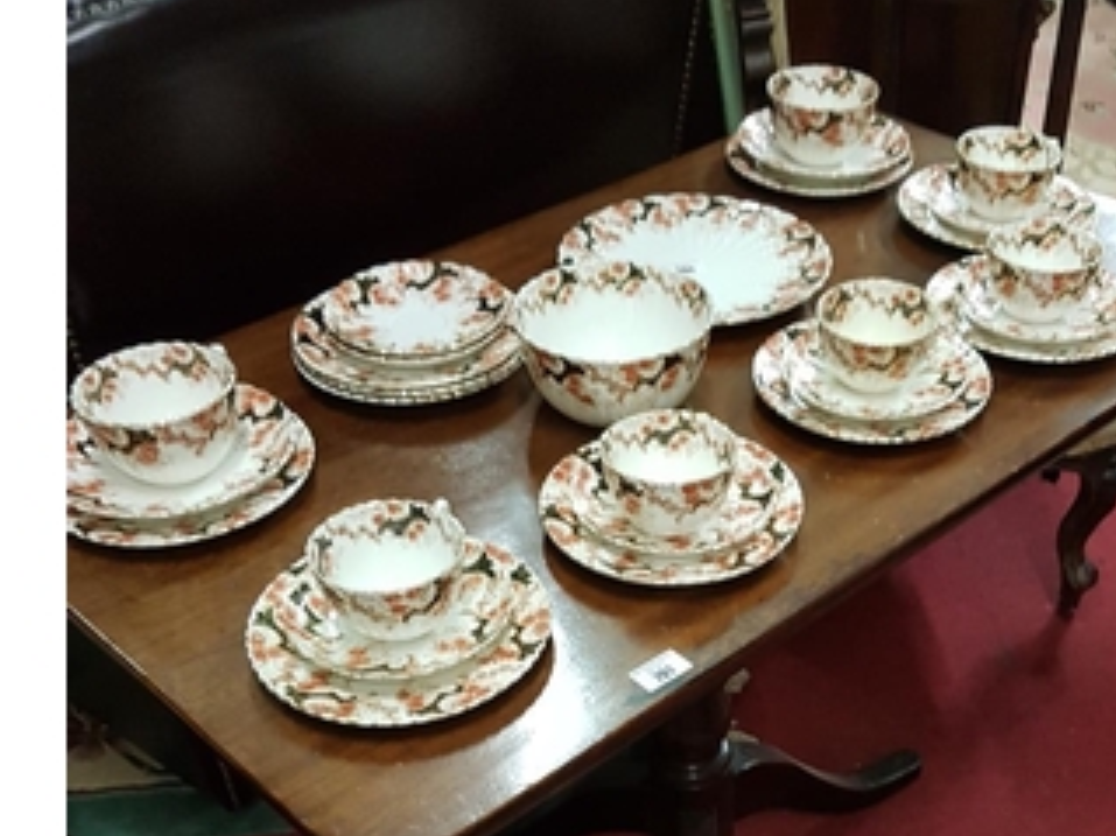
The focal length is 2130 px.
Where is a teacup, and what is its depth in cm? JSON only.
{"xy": [159, 411], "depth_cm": 129.4}
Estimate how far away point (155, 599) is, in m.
1.20
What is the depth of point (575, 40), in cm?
176.6
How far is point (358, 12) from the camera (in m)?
1.59
